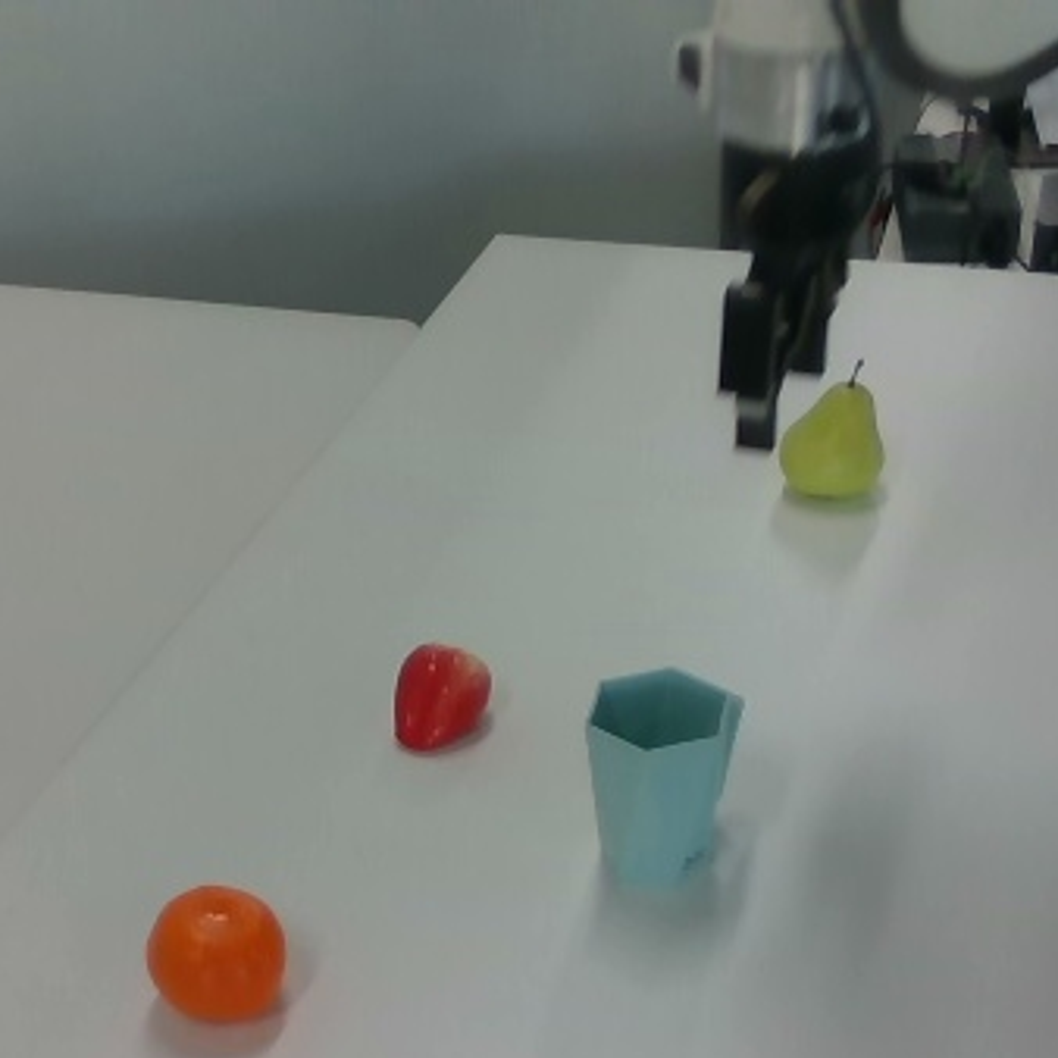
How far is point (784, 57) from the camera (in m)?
0.914
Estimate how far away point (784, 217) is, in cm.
97.1
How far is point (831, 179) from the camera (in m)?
0.959
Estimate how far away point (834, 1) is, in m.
0.899
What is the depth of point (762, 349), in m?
0.982
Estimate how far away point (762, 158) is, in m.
0.974
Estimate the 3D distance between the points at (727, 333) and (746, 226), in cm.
5.5
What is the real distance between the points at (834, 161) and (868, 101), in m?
0.033
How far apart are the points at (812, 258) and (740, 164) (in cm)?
7.9
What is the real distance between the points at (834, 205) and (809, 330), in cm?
12.9
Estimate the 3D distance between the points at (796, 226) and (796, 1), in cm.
11.4
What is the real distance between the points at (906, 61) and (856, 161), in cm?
13.7
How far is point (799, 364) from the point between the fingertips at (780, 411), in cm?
4.4
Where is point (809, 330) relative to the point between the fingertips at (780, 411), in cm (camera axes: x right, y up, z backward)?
1.8, 4.8, -1.0
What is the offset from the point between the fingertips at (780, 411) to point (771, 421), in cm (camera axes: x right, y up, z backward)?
-1.6, -1.4, 5.1
